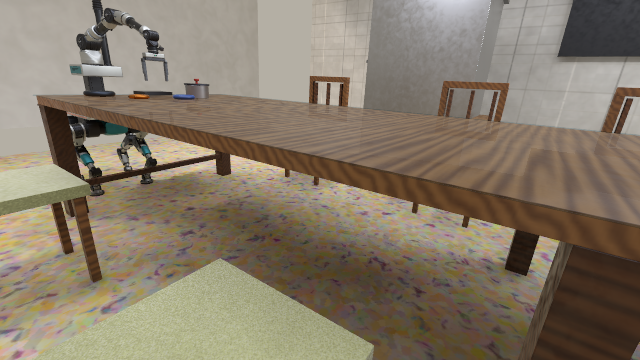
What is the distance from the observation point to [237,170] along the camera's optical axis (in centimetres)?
305.8

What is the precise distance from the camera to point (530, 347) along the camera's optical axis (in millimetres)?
508

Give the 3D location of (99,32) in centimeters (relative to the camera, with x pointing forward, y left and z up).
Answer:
(206.9, 157.6, 105.4)

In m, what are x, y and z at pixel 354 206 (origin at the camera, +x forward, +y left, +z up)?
(2.305, -0.275, -0.211)

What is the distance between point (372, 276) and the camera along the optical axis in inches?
58.02

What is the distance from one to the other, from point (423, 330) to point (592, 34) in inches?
181.54

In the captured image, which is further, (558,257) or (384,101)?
(384,101)

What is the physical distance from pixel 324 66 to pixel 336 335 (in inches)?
240.12

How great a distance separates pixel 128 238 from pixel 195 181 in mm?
1030

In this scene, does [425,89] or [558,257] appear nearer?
[558,257]

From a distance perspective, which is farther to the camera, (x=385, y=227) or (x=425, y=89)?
(x=425, y=89)

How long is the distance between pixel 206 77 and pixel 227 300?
7.531m

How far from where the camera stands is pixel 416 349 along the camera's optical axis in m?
1.076

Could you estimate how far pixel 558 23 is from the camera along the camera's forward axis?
152.43 inches

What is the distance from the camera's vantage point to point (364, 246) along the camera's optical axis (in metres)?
1.743

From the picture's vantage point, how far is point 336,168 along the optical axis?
615 millimetres

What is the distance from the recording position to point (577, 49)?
148.01 inches

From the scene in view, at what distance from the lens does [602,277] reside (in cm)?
40.4

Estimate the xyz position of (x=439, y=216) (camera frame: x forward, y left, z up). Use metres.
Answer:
(2.202, -0.909, -0.278)

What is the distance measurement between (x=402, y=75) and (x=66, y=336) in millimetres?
3530

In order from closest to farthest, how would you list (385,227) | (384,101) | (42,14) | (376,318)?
(376,318) → (385,227) → (384,101) → (42,14)

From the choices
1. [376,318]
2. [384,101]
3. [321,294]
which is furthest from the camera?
[384,101]

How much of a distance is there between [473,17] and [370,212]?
7.557ft
